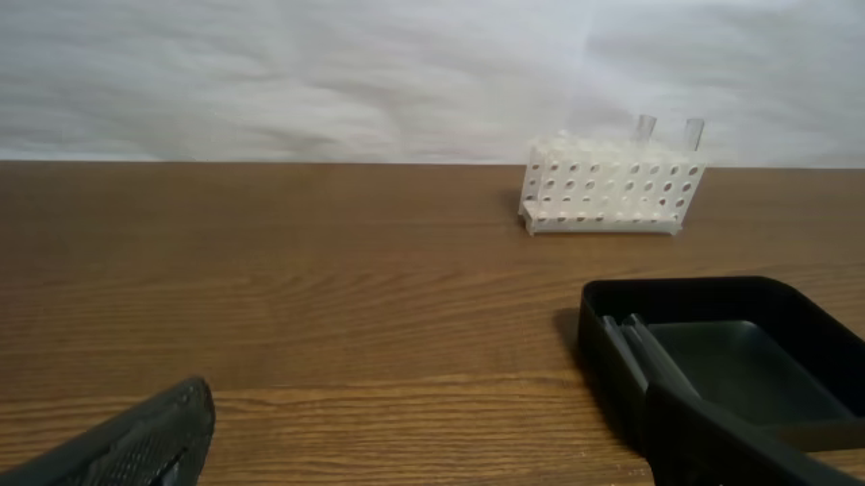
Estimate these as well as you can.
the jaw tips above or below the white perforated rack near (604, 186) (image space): below
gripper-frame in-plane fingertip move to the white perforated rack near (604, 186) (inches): right: 7 / down: 3
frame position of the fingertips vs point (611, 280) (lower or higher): lower
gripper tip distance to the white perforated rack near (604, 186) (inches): 17
